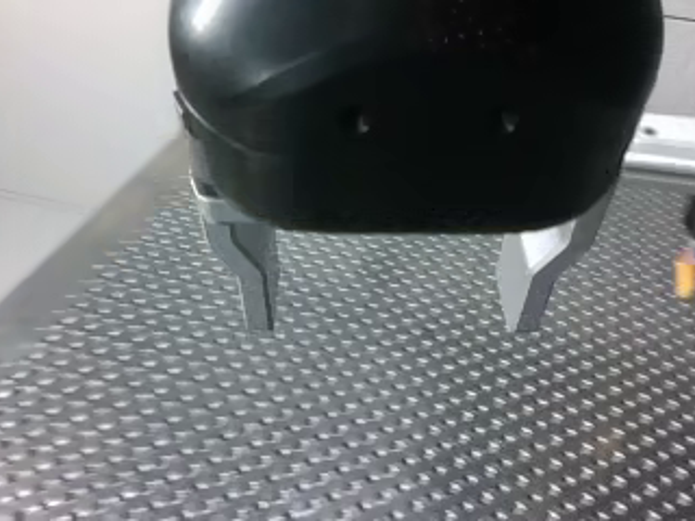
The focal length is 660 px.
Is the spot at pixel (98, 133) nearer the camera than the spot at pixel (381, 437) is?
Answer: No.
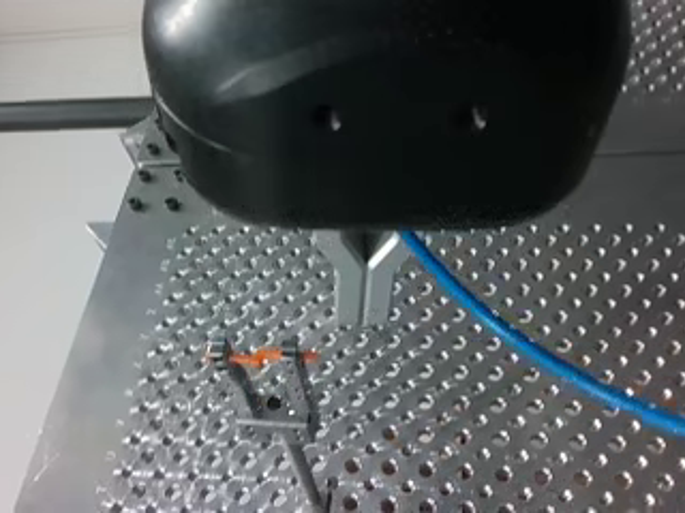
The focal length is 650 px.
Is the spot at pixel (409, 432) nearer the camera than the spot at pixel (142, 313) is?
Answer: Yes.
